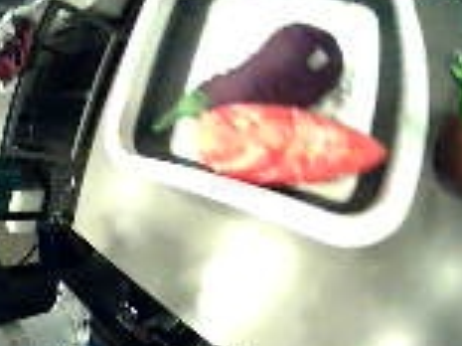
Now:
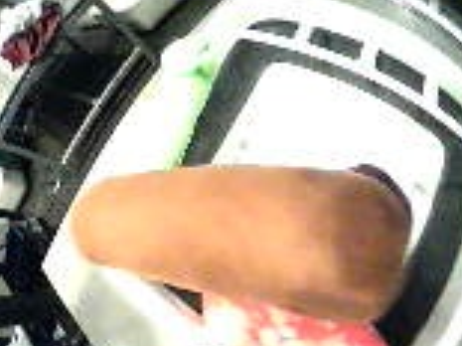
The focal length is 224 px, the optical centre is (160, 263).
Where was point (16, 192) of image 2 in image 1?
[37, 196]
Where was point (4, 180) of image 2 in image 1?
[23, 189]
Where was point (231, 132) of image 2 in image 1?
[198, 53]
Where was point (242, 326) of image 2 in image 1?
[221, 128]
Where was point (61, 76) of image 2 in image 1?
[49, 82]
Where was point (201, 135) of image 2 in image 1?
[173, 59]
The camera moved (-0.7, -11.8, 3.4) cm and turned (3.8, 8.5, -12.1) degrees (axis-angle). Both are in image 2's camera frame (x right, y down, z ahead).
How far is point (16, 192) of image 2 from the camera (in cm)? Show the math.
Match in image 1: (37, 196)
Lens distortion: too large to triangulate
Depth by eye ≈ 164.7 cm
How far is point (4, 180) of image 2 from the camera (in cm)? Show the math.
Match in image 1: (23, 189)
Lens distortion: too large to triangulate
Depth by eye ≈ 150.2 cm
